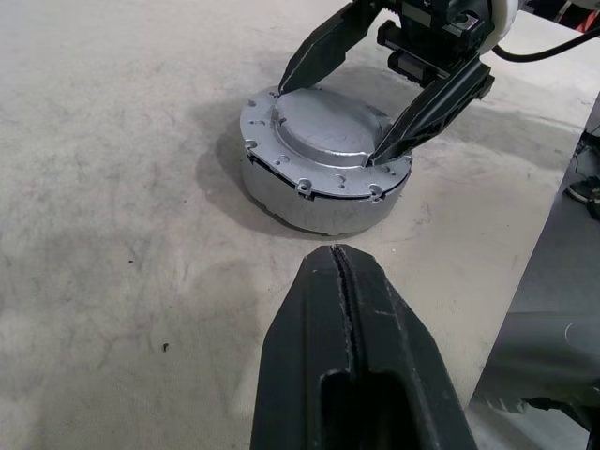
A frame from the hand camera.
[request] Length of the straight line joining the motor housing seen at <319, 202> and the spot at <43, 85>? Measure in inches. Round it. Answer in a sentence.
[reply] The 3D distance between the motor housing seen at <319, 202> and the spot at <43, 85> comes to 8 in.
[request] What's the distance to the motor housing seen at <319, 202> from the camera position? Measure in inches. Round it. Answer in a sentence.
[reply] In this image, the depth of the motor housing seen at <319, 202> is roughly 7 in.
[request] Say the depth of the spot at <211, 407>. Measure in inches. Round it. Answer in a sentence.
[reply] The camera sees the spot at <211, 407> at a depth of 5 in.
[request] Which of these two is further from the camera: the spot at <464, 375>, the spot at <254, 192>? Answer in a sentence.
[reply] Of the spot at <464, 375> and the spot at <254, 192>, the one with the larger depth is the spot at <254, 192>.
